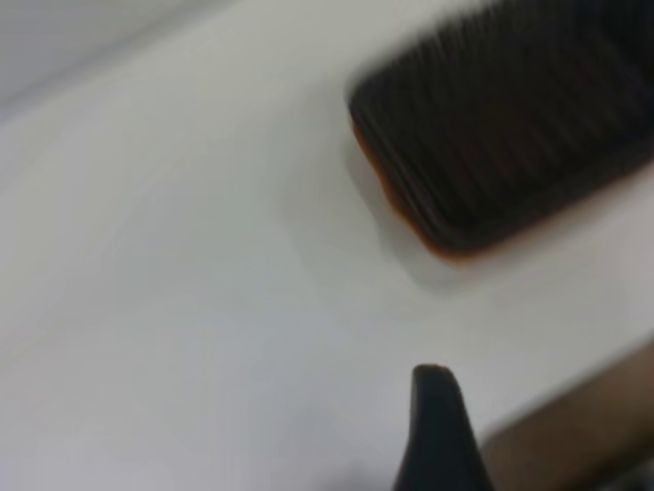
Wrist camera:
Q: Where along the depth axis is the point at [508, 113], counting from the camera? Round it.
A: About 55 cm.
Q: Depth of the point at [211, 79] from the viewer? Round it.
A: About 70 cm.
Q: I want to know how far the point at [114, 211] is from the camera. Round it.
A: About 66 cm.
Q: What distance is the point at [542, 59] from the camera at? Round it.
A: About 56 cm.
